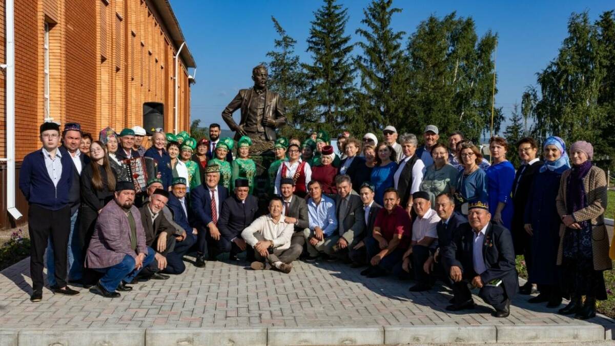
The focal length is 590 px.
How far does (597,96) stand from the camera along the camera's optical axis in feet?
121

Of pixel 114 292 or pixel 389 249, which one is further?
pixel 389 249

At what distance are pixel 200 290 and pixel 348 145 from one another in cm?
387

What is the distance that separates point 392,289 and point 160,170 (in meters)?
4.01

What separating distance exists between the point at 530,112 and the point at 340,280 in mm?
35622

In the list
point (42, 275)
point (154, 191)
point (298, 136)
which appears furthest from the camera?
point (298, 136)

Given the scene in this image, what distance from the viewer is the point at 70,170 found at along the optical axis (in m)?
6.56

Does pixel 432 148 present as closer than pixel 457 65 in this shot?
Yes

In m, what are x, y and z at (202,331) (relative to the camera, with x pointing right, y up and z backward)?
(-0.93, -1.40, -5.18)

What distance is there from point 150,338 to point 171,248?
294 cm

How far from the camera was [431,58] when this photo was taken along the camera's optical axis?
141 feet

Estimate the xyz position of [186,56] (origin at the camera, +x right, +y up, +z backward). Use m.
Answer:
(-10.47, 10.10, -50.72)

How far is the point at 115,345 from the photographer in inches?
200

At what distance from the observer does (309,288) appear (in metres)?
7.17

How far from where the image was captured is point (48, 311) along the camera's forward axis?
19.3ft

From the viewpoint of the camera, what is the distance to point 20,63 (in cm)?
1298

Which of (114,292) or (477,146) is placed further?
(477,146)

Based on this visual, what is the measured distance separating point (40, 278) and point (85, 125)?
40.9 feet

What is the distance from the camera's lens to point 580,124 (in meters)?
36.9

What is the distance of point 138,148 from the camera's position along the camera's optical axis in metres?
9.82

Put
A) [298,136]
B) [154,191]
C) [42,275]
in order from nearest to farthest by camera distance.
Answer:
[42,275] → [154,191] → [298,136]

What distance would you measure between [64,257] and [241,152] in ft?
13.6

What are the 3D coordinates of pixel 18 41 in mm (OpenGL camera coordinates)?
(-6304, 2870, -12789)
